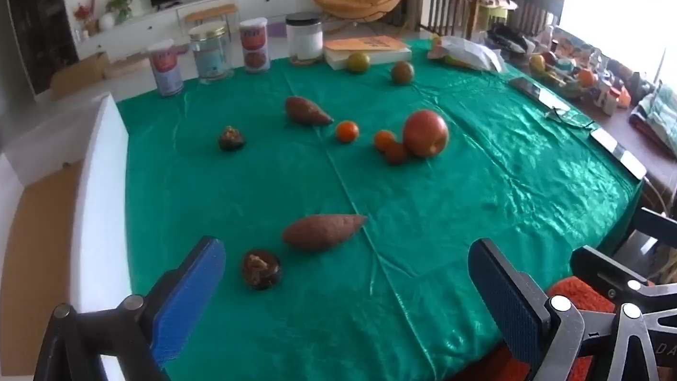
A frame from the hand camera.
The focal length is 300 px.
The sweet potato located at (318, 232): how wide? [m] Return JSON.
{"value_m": 0.037}

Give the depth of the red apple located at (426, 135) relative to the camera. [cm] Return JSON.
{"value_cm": 38.1}

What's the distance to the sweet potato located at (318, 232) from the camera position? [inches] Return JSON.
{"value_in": 11.2}

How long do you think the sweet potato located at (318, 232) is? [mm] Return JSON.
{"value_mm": 73}

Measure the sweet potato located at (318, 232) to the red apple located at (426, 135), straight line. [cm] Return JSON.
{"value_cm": 19.5}

